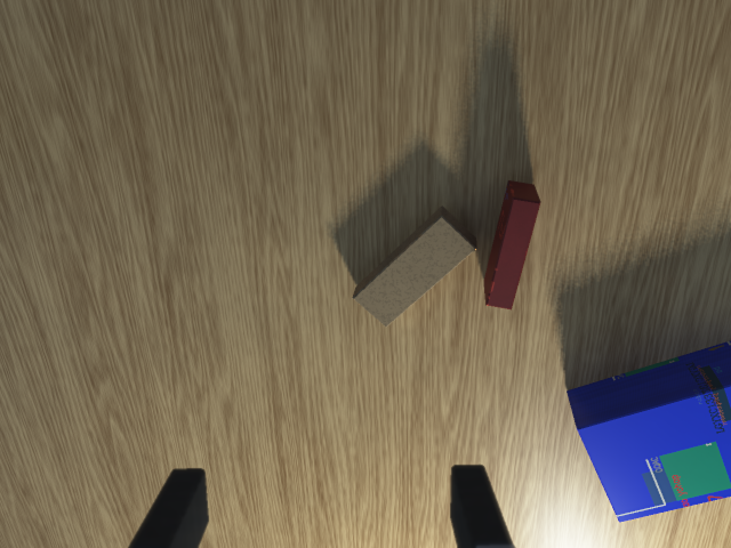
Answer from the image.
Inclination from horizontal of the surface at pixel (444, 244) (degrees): 0
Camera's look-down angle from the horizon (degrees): 63
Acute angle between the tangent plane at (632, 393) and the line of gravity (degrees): 0
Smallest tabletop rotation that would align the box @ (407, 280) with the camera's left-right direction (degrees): 48
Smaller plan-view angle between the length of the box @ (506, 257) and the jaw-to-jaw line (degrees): 82
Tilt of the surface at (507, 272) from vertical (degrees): 90
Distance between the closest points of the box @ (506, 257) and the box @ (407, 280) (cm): 1.0
